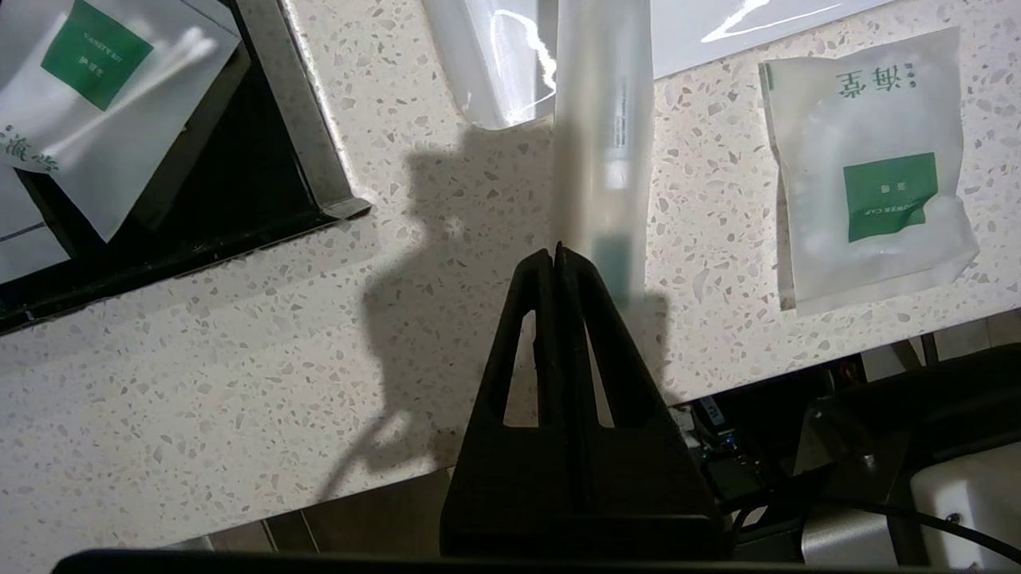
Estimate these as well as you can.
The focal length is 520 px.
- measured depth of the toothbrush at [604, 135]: 19 centimetres
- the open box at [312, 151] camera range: 18 centimetres
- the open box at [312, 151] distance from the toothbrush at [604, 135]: 10 centimetres
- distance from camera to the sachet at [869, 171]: 18 centimetres
